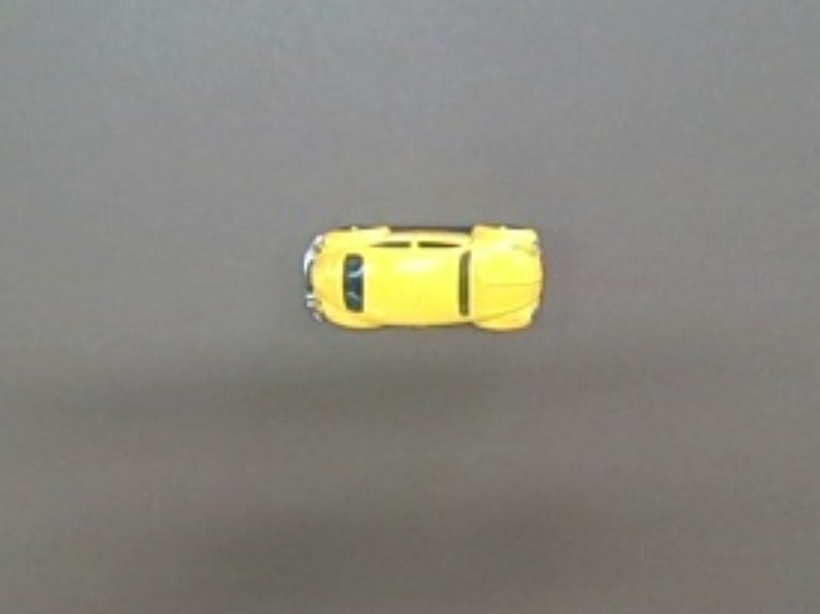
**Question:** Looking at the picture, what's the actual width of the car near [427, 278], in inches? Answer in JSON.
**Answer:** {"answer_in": 2}

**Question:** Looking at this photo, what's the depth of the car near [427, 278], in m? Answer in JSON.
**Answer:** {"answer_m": 0.52}

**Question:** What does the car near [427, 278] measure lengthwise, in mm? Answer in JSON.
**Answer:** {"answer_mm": 109}

